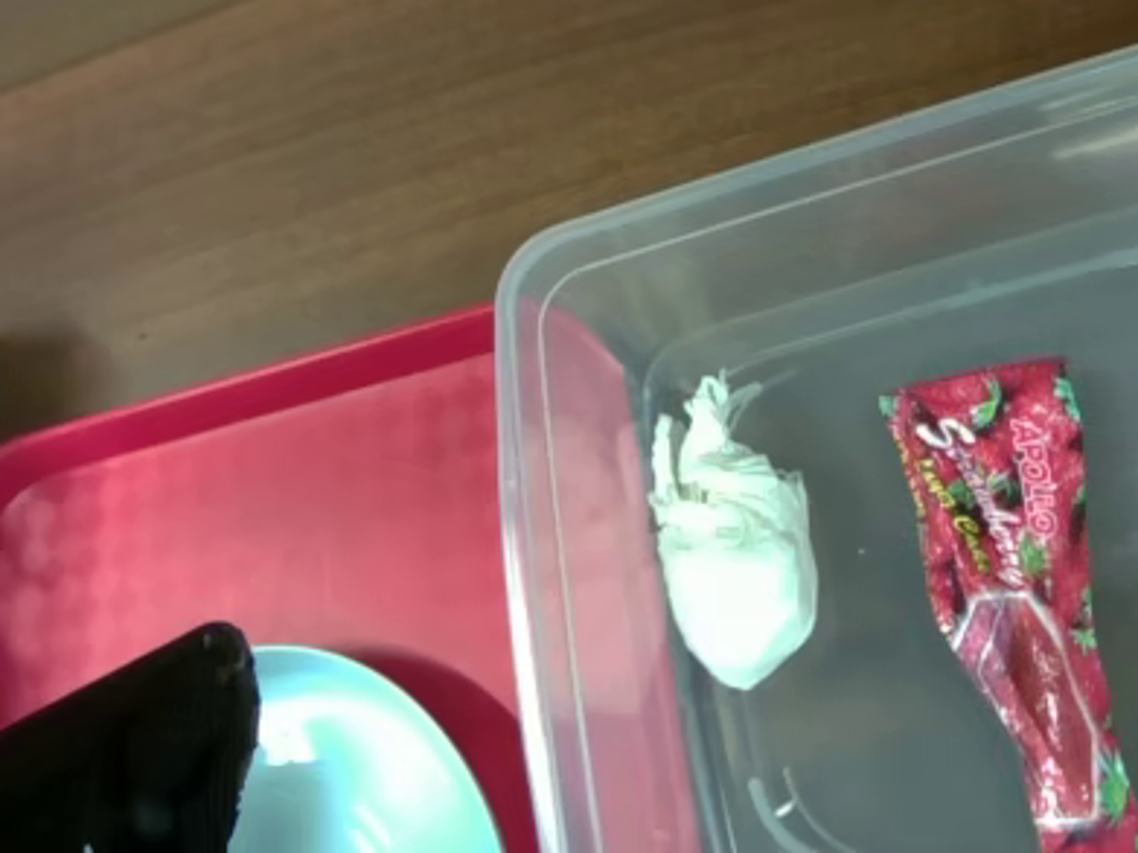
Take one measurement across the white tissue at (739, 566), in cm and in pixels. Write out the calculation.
Actual span ≈ 8.9 cm
Opposite edges: (707, 380), (759, 678)
Span in pixels = √((759 − 707)² + (678 − 380)²) = 303 px
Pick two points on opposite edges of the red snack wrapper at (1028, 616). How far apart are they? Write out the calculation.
Actual span ≈ 4.0 cm
Opposite edges: (946, 636), (1091, 602)
Span in pixels = √((1091 − 946)² + (636 − 602)²) = 149 px
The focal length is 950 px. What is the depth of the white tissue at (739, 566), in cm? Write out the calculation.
Distance = focal length × actual span / span in pixels = 950 × 8.9 / 303 = 27.9 cm
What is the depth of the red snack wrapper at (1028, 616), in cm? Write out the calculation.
Distance = focal length × actual span / span in pixels = 950 × 4.0 / 149 = 25.5 cm
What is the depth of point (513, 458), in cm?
22.2
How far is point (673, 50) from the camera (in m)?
0.387
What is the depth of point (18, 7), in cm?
44.8
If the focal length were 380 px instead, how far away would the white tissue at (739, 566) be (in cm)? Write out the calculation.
Distance = focal length × actual span / span in pixels = 380 × 8.9 / 303 = 11.2 cm
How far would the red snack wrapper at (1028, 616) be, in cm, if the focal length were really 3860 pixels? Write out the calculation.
Distance = focal length × actual span / span in pixels = 3860 × 4.0 / 149 = 103.6 cm
